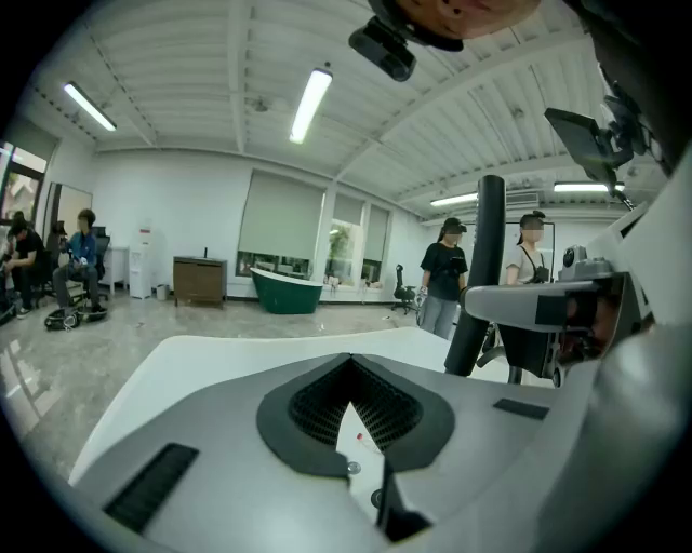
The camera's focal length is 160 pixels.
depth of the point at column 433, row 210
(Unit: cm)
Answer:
approximately 396.1 centimeters
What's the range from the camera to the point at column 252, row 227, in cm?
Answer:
approximately 268.9 centimeters
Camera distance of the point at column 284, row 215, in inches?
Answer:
approximately 115.9 inches
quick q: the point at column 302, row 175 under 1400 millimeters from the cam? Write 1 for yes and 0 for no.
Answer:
0
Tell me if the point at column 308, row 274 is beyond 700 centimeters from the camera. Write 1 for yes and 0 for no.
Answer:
0
